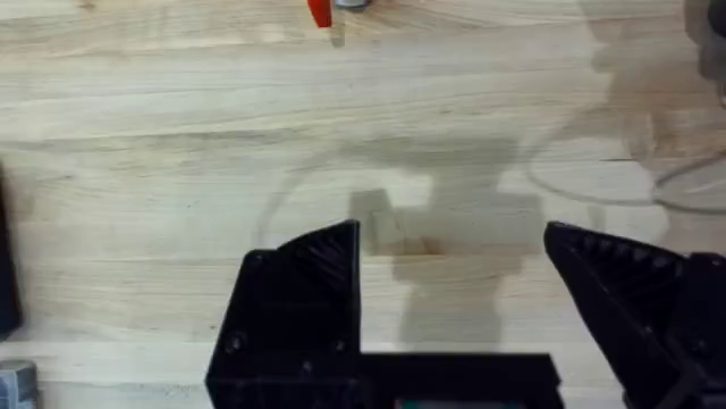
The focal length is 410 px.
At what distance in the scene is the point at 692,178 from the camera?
0.406 metres

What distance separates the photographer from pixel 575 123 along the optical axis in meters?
0.416

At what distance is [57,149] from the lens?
0.469m

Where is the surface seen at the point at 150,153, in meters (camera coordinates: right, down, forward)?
(-0.232, -0.061, 0.458)

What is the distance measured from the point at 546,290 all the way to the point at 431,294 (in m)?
0.115

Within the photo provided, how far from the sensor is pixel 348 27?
0.437m

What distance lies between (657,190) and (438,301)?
243 mm

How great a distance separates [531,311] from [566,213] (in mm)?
106

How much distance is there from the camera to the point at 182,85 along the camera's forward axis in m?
0.454

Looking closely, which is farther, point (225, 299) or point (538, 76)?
point (225, 299)

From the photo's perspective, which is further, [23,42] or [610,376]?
[23,42]

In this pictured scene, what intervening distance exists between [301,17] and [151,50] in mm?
171

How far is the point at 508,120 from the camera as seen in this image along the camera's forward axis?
42.2 centimetres

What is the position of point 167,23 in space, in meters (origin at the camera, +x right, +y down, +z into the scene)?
(-0.212, -0.204, 0.456)

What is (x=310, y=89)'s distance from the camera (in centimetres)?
44.1

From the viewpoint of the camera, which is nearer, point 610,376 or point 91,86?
point 610,376

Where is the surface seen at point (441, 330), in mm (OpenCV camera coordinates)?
(85, 126, 430)

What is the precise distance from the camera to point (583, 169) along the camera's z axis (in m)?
0.416

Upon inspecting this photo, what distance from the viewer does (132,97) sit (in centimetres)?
46.0

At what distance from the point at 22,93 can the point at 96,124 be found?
0.099 m

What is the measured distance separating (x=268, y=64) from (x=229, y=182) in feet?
0.440
